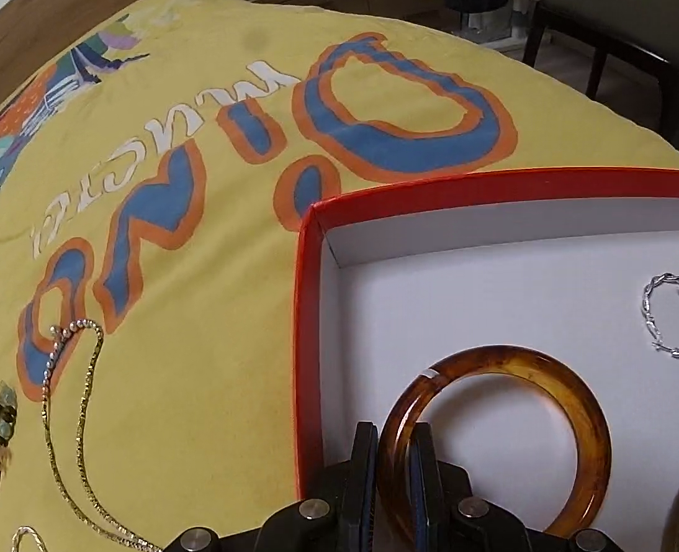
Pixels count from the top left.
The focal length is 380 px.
The camera's distance to the spot at (x=628, y=438) comes out to 3.8 inches.
Seen from the camera, the spot at (x=210, y=462) lies at a depth of 5.0 inches.
Of the two, the spot at (x=158, y=285) and the spot at (x=102, y=480), the one nearest the camera is the spot at (x=102, y=480).
From the spot at (x=210, y=462) to the spot at (x=102, y=480) it is 2.5 inches.
The spot at (x=259, y=379) appears at a camera distance of 5.6 inches.
